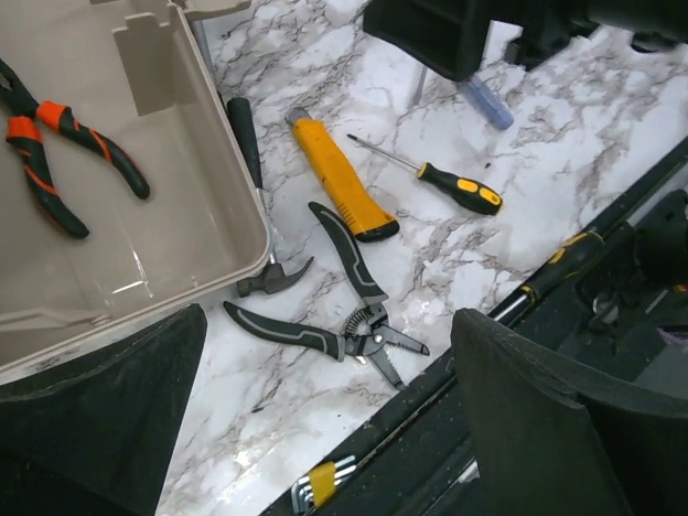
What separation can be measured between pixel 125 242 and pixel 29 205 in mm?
68

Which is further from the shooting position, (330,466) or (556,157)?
(556,157)

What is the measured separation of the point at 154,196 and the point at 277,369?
0.167 m

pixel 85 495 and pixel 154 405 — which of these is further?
pixel 154 405

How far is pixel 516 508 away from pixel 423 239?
0.316 meters

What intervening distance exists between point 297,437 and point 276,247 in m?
0.153

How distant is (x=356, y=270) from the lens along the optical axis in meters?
0.365

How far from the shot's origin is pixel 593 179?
466 mm

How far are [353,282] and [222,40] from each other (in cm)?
24.1

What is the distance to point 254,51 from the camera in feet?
1.265

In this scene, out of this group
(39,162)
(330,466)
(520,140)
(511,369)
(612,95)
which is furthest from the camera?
(612,95)

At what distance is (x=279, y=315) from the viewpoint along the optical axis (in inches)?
13.85

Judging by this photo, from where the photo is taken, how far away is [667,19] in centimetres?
16.1

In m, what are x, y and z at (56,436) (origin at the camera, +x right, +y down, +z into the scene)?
(-0.049, 0.030, 0.072)

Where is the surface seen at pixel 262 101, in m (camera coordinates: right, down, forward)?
(-0.071, -0.137, 0.380)

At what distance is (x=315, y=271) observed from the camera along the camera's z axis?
366 mm

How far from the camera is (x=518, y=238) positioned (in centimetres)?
42.7

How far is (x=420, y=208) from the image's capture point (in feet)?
1.322

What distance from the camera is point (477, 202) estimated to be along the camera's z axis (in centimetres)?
39.6

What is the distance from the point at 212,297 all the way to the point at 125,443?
0.829 feet

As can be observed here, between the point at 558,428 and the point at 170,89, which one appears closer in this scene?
the point at 558,428

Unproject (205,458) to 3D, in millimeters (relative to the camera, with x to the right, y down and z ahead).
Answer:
(-104, 150, 319)

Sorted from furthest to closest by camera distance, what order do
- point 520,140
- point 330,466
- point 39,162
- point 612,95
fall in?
point 612,95
point 520,140
point 330,466
point 39,162
